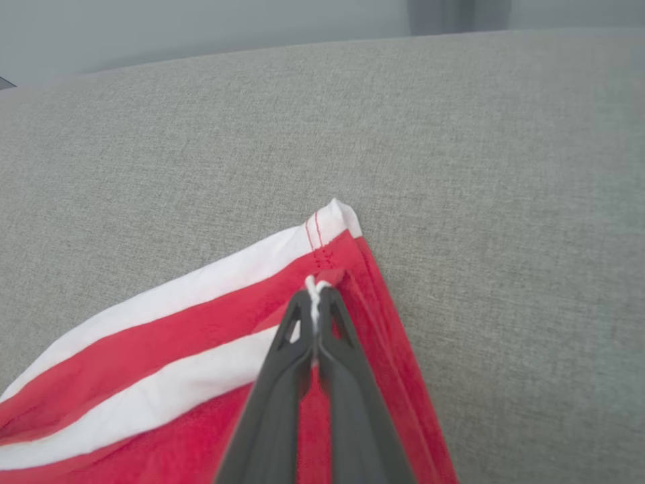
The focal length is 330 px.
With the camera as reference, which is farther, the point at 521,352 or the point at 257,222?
the point at 257,222

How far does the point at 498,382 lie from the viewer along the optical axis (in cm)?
12.0

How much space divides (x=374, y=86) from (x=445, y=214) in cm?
8.3

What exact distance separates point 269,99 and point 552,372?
0.194 m

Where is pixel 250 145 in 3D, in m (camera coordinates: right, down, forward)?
(-0.045, -0.059, 0.208)

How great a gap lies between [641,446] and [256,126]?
0.747 ft

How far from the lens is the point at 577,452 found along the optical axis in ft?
0.345

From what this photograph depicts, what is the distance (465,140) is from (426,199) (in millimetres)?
37

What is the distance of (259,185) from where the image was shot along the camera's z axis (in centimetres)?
19.6

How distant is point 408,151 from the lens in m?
0.175

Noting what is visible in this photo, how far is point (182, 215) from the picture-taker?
0.203 metres

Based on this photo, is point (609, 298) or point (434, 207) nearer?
point (609, 298)

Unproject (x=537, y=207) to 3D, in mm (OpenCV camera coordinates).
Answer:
(90, -14, 143)

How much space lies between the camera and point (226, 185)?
8.00 inches

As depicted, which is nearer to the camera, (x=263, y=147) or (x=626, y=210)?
(x=626, y=210)

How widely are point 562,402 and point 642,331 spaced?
3.7 centimetres

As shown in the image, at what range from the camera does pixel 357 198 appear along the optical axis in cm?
17.2

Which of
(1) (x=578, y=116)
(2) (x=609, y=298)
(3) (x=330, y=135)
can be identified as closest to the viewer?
(2) (x=609, y=298)

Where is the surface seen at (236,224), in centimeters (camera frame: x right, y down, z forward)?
(-5.0, -1.0, 19.1)

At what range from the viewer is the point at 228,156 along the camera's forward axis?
0.210 m

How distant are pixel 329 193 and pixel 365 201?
20 millimetres

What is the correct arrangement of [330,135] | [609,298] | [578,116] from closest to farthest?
[609,298]
[578,116]
[330,135]

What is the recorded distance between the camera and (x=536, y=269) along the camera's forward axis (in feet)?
0.434
